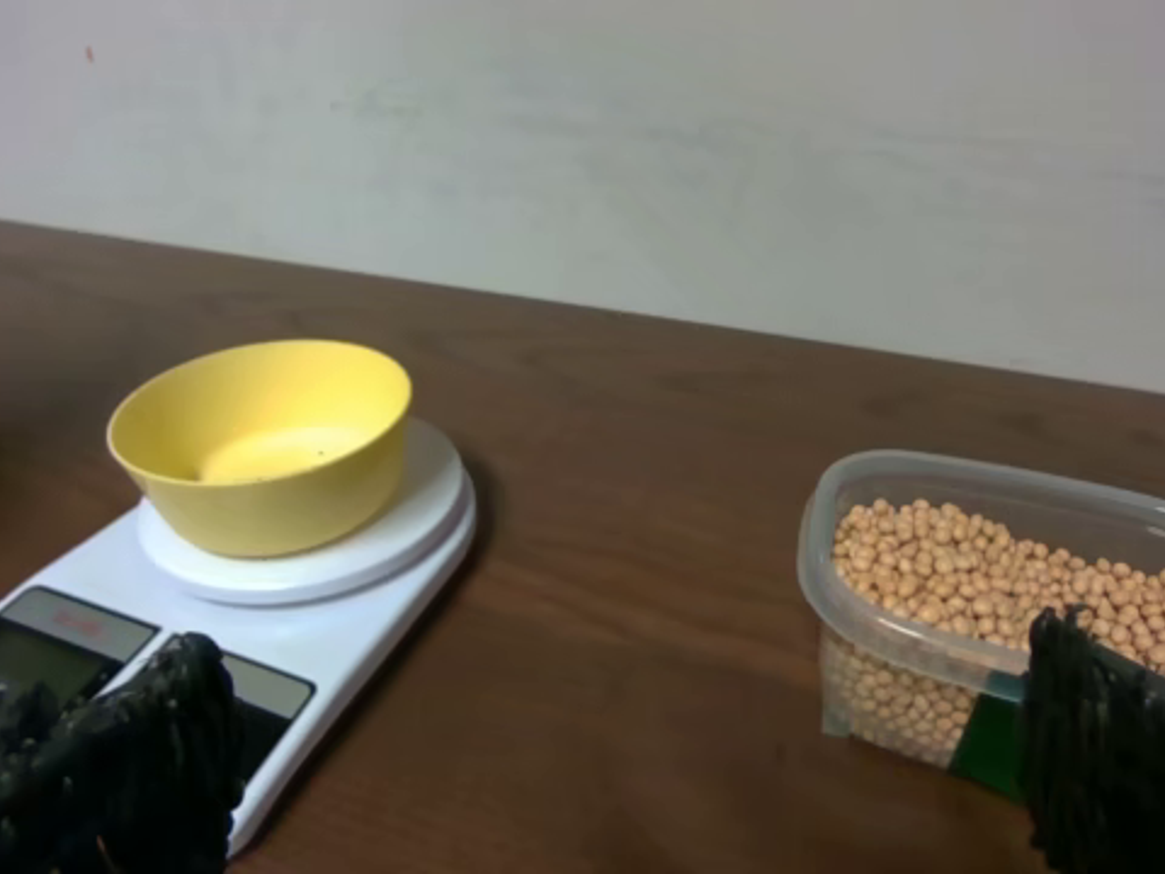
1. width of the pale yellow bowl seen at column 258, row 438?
about 0.111 metres
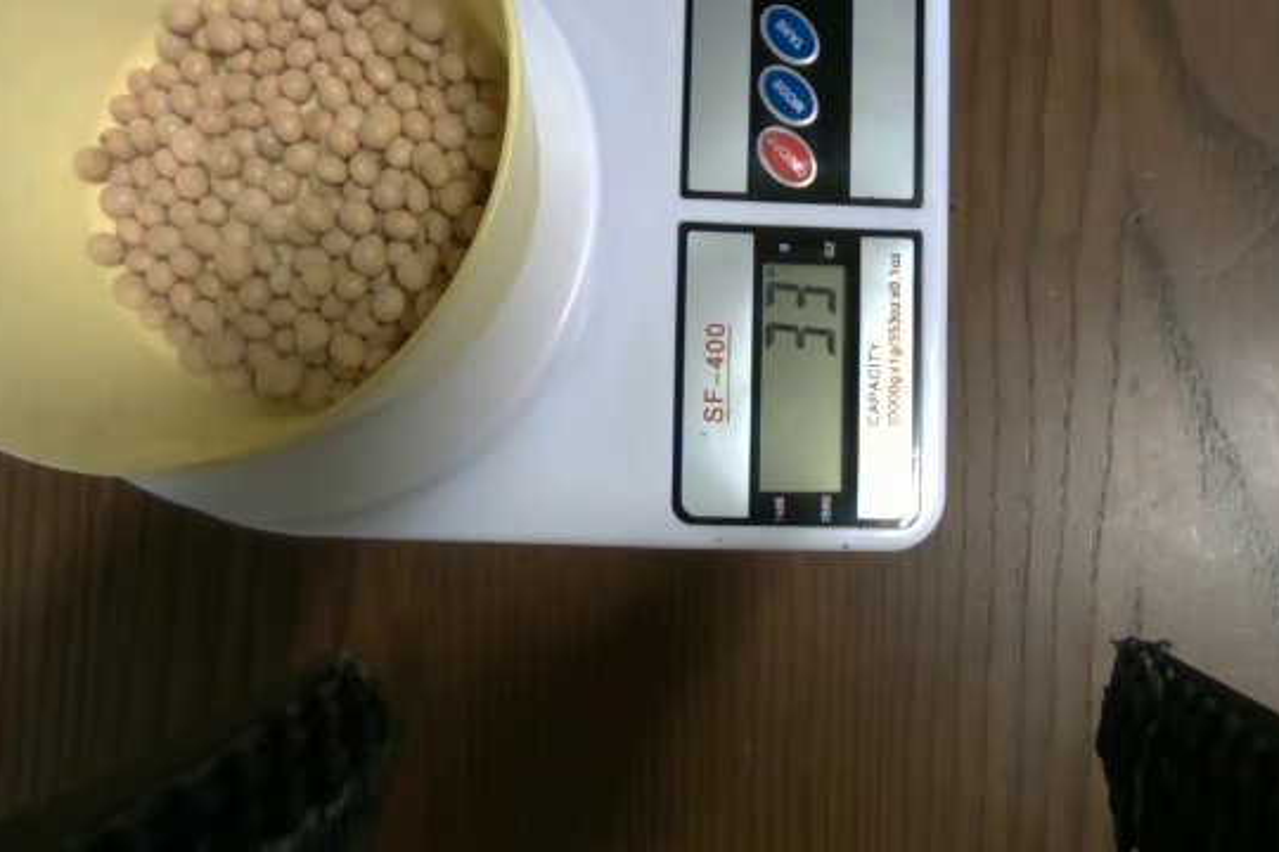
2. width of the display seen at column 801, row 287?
about 0.019 metres
